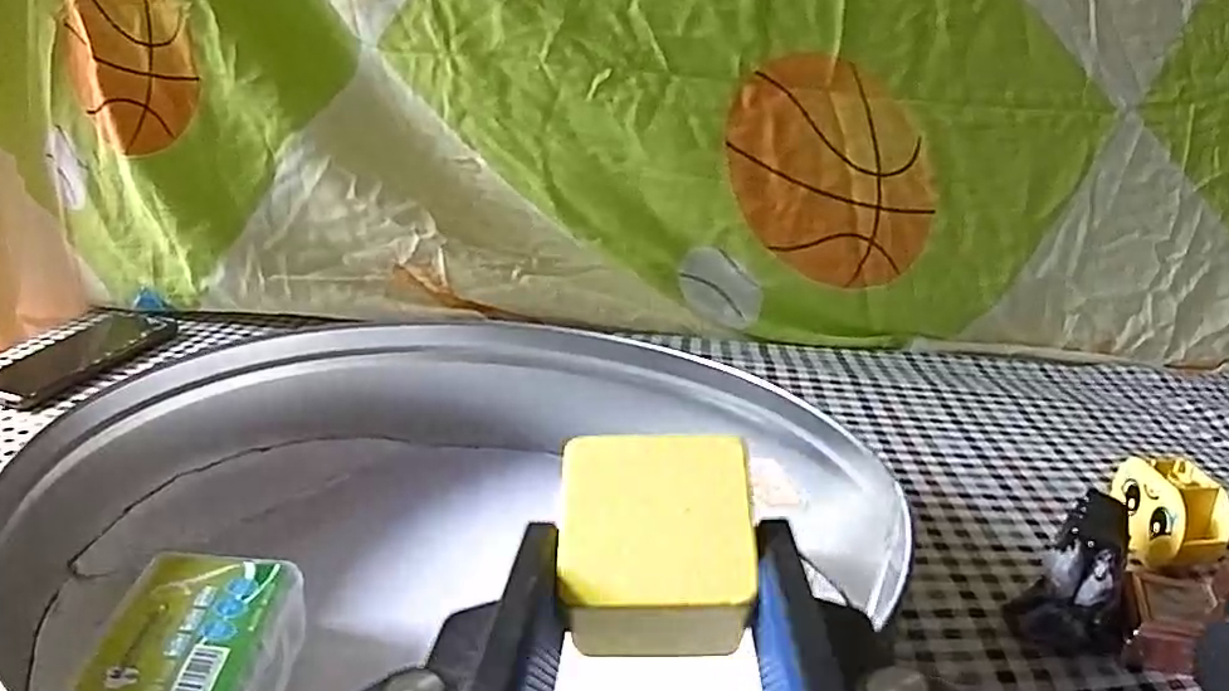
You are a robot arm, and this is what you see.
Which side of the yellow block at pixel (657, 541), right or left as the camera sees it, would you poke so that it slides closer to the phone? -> Right
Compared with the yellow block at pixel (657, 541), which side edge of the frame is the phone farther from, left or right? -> Right
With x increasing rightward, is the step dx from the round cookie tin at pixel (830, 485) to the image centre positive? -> No
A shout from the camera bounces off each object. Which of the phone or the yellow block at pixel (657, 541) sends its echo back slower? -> The phone
